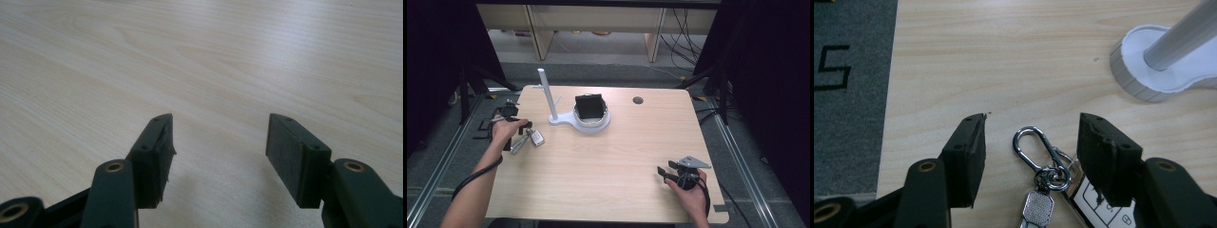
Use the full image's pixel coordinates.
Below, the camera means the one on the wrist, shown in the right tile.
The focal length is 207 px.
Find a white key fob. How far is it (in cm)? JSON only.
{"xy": [1099, 209], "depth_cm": 11.9}
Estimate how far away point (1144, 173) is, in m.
0.065
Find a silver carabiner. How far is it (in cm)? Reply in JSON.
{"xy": [1033, 147], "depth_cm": 13.9}
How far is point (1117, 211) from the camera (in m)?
0.118
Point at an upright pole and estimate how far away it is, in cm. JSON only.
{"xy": [1179, 38], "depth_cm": 12.7}
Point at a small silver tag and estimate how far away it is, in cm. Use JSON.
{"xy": [1037, 209], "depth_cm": 12.3}
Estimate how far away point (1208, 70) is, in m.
0.154
